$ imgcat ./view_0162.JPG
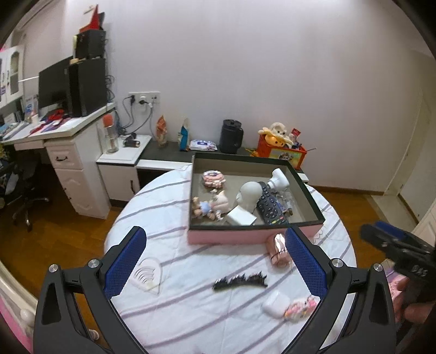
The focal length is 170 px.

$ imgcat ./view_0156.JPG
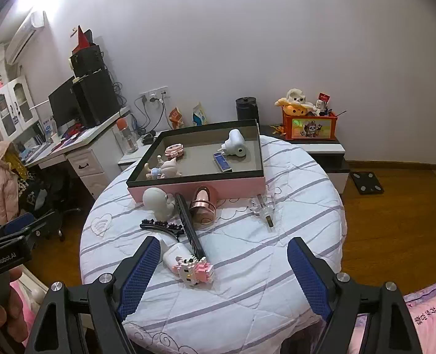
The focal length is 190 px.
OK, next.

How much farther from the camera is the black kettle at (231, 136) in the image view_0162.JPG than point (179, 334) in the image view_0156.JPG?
0.944 m
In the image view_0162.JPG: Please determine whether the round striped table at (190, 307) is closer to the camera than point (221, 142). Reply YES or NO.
YES
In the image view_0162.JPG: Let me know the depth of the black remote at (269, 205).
0.362 m
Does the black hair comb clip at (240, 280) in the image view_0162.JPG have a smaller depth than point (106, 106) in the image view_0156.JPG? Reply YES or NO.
YES
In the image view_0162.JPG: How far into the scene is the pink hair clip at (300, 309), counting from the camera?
0.172 m
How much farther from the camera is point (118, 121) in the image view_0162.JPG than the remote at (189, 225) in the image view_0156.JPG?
0.846 m
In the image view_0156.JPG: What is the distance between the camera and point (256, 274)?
0.234 m
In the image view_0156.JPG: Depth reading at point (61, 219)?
1.416 m
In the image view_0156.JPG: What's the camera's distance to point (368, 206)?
1.040 m
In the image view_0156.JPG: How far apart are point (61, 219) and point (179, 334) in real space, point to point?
1.985 m
